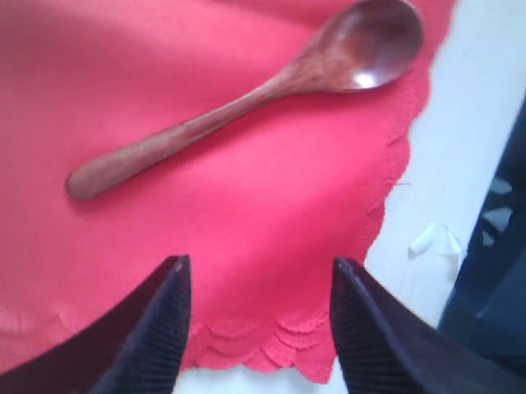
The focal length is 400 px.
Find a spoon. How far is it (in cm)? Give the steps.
Location: (247, 98)
Edge pixels: (68, 194), (420, 19)
Size in pixels = √((420 − 68)² + (194 − 19)²) = 393 px
Actual size ≈ 18.8 cm
Distance = focal length × actual size / size in pixels = 400 × 18.8 / 393 = 19.1 cm
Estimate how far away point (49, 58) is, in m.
0.174
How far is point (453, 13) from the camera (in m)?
0.209
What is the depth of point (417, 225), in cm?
24.2
